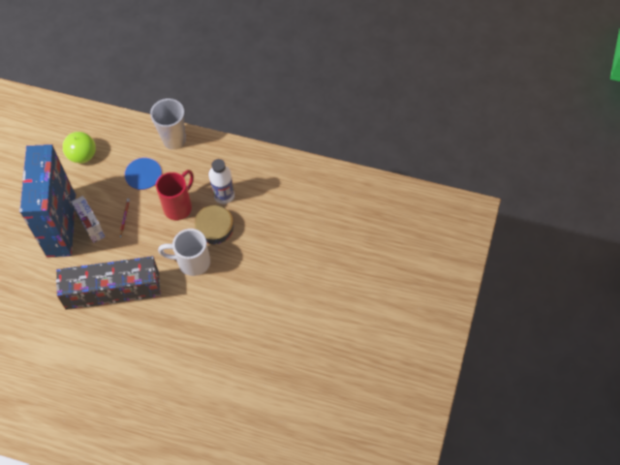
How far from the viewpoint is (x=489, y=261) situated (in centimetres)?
282.1

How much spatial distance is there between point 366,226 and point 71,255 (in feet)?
2.160

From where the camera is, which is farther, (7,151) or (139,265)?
(7,151)

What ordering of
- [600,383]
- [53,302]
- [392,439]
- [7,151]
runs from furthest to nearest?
[600,383] > [7,151] > [53,302] > [392,439]

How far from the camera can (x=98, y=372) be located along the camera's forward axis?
204.3cm

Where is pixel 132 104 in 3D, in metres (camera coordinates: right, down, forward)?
(-0.563, -0.407, 3.102)

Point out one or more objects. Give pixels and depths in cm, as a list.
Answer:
- mug (189, 252): 216.4 cm
- cup (170, 122): 228.6 cm

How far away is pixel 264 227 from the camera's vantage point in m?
2.194

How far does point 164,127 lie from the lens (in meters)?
2.191

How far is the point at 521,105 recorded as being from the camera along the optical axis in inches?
120.82

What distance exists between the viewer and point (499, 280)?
2792mm

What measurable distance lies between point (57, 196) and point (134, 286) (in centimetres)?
25.3

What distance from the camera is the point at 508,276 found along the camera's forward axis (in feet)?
9.175

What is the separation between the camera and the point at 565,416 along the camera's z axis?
2605 millimetres

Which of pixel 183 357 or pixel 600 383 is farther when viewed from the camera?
pixel 600 383

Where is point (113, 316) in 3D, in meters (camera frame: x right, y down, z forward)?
(-0.421, 0.180, 2.101)

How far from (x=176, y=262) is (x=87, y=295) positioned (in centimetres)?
21.0

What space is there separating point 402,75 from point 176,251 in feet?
4.242
